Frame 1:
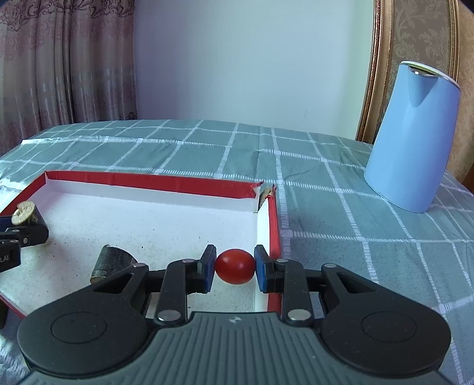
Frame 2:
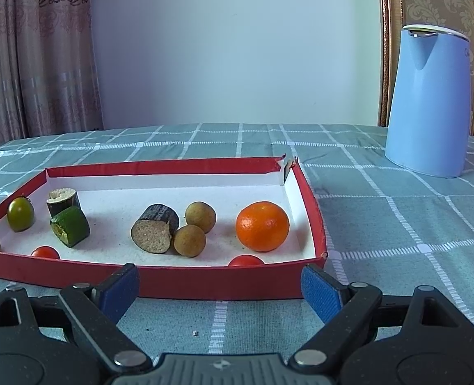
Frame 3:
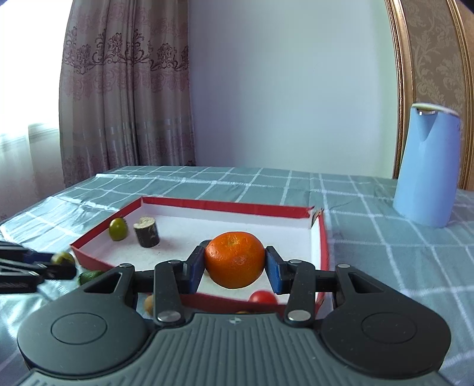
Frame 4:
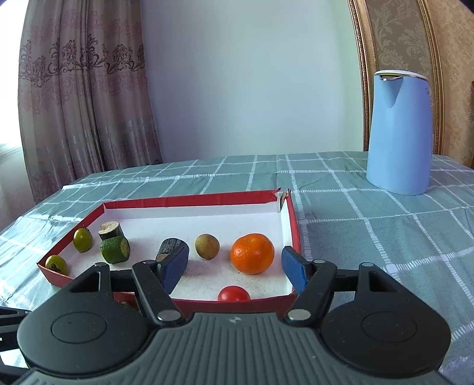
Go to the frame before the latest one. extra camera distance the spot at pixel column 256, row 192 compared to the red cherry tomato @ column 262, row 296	31.4 cm
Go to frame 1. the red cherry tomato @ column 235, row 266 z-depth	12.0 cm
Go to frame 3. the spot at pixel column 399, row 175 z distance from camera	38.4 cm
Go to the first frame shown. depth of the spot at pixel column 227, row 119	105.9 cm
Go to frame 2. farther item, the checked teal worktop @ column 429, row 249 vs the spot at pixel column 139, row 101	The spot at pixel column 139, row 101
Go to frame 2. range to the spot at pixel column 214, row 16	104.8 cm
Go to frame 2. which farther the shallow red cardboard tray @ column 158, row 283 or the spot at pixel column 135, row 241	The spot at pixel column 135, row 241
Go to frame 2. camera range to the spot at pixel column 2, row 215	26.4 cm
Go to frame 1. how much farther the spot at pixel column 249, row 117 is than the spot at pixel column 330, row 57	28.9 cm
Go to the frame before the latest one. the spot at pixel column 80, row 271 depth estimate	24.3 cm
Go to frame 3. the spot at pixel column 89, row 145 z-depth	92.7 cm
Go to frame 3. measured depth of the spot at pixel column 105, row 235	31.4 cm
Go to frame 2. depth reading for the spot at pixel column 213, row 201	33.3 cm
